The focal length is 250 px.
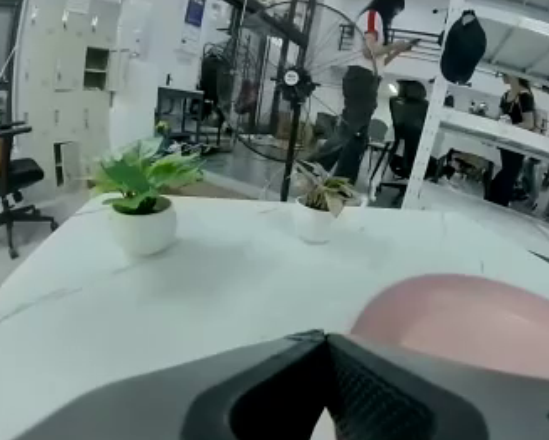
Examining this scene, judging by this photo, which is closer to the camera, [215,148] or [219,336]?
[219,336]

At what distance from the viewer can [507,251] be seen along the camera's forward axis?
1.070 feet

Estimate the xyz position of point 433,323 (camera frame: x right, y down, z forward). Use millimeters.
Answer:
(126, 86, 172)

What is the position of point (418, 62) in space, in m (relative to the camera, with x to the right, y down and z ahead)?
(2.280, -2.617, 3.301)

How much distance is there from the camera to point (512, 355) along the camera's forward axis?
0.14m

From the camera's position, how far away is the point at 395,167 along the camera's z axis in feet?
7.10

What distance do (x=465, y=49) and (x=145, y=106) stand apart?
2.95 m

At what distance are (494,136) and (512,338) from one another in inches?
35.78

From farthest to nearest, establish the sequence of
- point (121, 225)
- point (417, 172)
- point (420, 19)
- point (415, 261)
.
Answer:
1. point (420, 19)
2. point (417, 172)
3. point (415, 261)
4. point (121, 225)

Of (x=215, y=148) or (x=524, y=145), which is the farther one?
(x=215, y=148)

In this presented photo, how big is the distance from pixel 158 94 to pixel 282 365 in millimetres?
3420

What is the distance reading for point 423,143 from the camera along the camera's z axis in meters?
0.81

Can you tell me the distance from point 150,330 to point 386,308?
0.548 feet

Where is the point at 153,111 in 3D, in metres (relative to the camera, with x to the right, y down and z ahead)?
(-1.401, -1.205, 2.694)

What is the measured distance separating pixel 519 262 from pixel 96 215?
0.61 meters

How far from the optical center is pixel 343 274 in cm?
24.1

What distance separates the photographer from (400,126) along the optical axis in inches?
79.19

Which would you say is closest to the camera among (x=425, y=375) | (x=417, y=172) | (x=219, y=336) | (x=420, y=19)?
(x=425, y=375)

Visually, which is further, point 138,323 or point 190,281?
point 190,281

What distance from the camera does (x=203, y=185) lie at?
225.3cm

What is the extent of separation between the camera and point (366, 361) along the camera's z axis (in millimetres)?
79

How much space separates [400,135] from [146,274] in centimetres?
235.3

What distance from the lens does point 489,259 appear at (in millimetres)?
293
